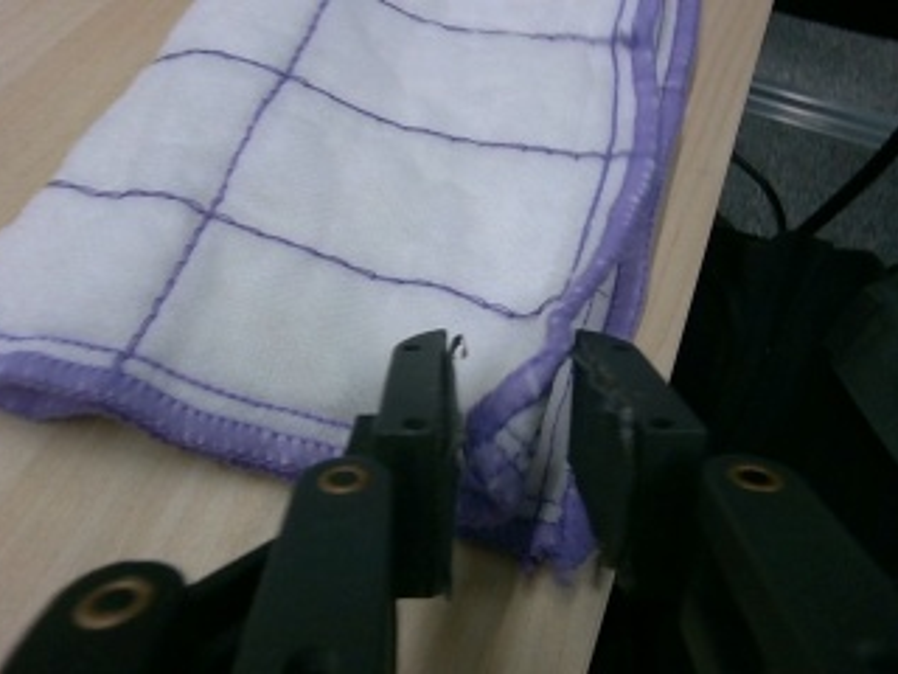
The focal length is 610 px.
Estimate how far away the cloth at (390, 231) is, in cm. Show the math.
Actual size ~ 13.2 cm
Endpoints: (66, 163), (645, 286)
Apparent size = sqrt((645 - 66)**2 + (286 - 163)**2) = 592 px
Distance from the camera = focal length * actual size / apparent size = 610 * 13.2 / 592 = 13.6 cm
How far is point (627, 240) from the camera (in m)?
0.14
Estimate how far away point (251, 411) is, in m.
0.12
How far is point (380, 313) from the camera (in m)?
0.13
